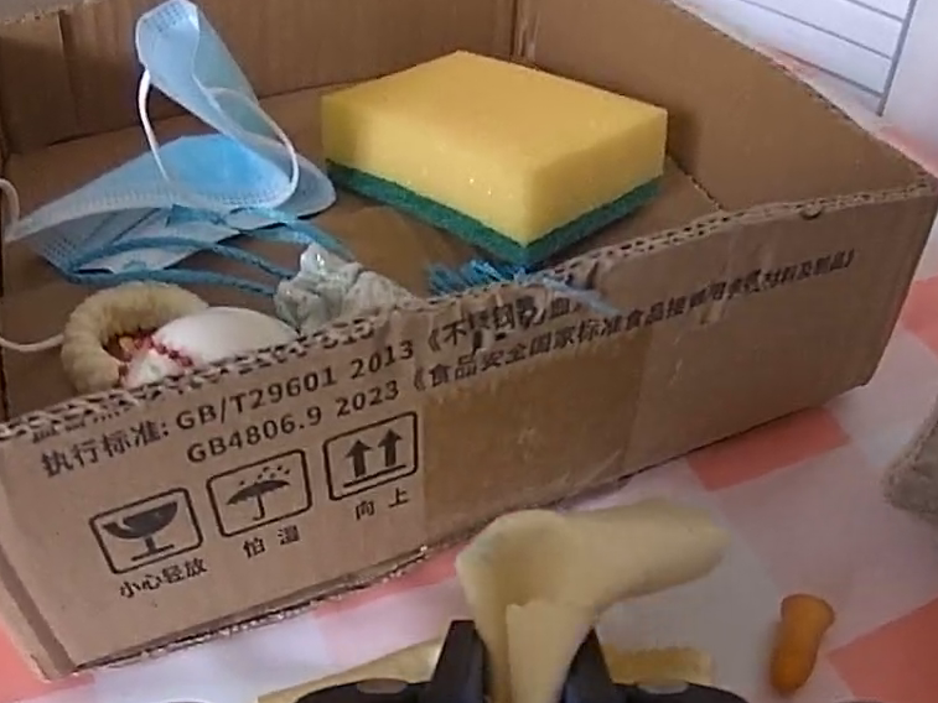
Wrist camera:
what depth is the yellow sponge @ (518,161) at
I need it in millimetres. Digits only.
255
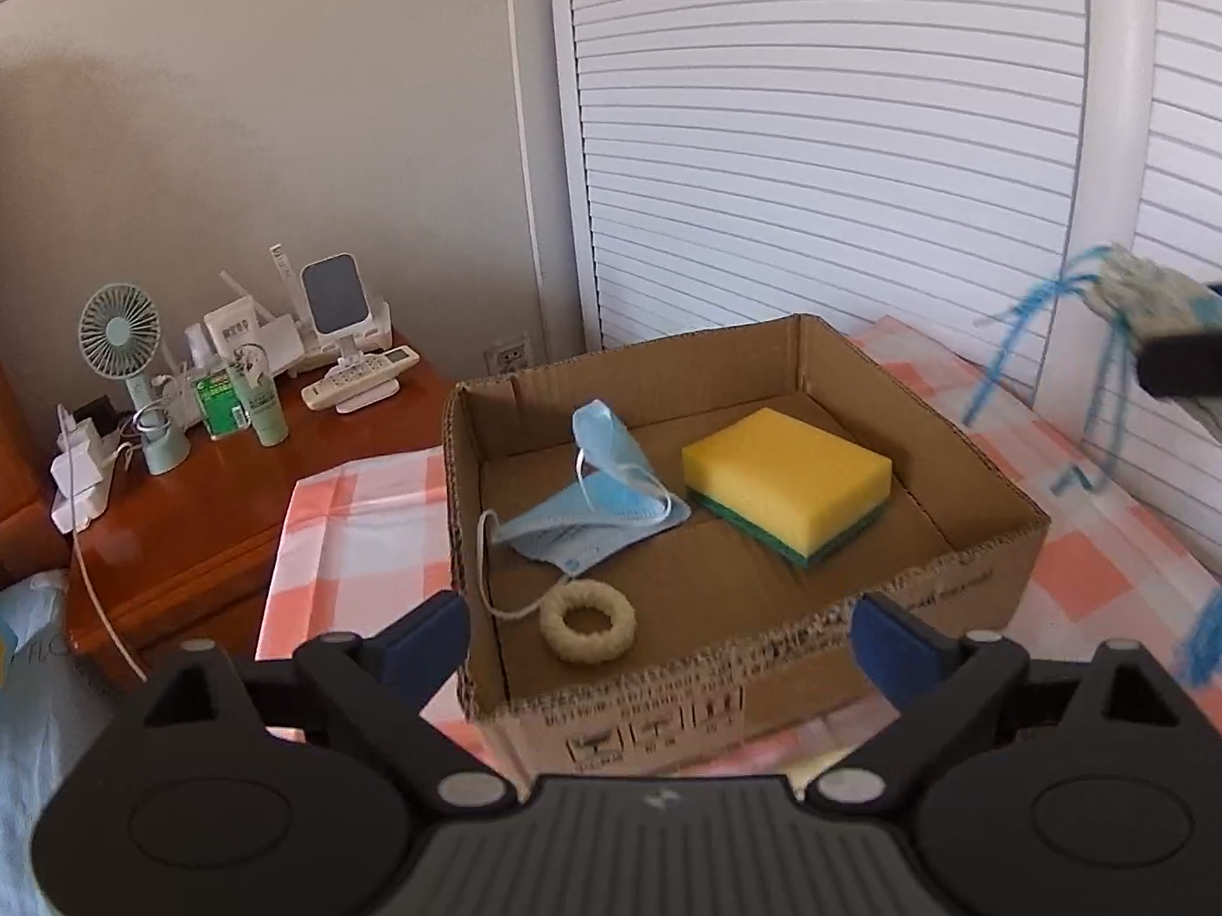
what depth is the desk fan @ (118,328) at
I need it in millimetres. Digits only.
481
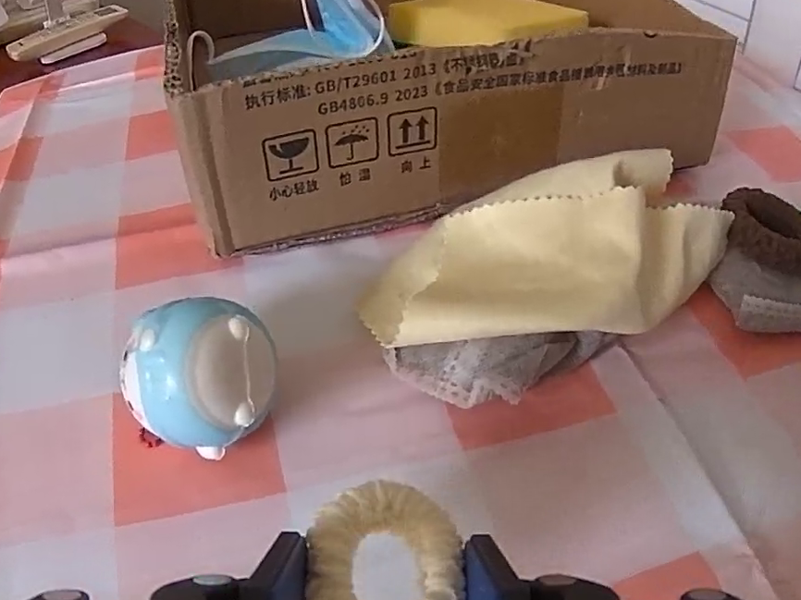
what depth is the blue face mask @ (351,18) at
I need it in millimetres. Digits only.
331
